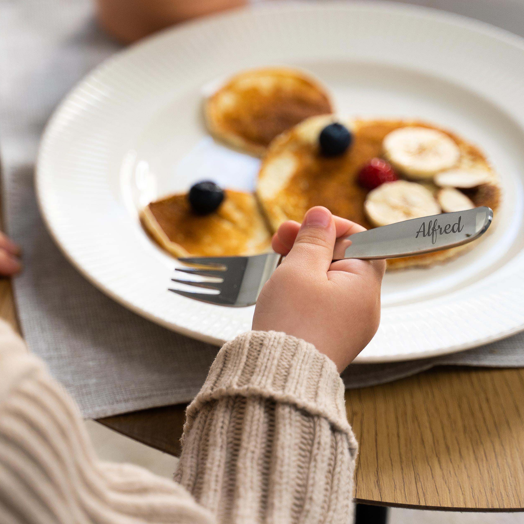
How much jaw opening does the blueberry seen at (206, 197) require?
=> 0.016 m
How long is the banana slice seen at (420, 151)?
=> 0.039 m
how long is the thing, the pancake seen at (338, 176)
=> 0.122 m
